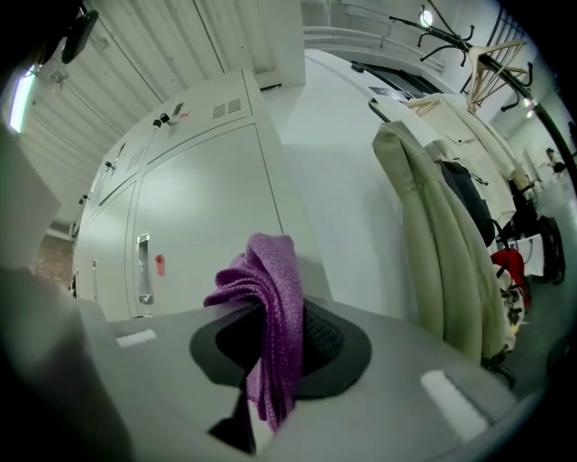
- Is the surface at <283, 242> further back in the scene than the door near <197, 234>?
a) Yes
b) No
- b
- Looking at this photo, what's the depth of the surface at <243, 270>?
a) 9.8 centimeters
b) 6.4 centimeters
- a
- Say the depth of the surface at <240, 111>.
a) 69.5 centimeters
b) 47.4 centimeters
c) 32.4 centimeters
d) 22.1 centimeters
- d
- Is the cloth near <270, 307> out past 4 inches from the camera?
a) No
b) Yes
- a
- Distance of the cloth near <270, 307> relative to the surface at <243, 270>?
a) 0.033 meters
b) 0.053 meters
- a
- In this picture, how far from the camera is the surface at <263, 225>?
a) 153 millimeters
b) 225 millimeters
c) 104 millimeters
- a
